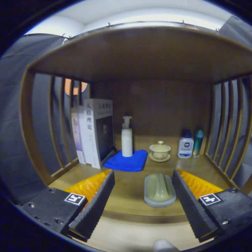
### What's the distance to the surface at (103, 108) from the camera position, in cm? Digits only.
40.1

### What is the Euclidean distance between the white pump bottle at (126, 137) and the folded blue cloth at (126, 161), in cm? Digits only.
11.4

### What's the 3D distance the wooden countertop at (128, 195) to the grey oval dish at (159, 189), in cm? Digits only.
8.9

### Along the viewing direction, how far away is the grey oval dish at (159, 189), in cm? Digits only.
19.7

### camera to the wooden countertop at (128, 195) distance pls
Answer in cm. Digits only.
23.5

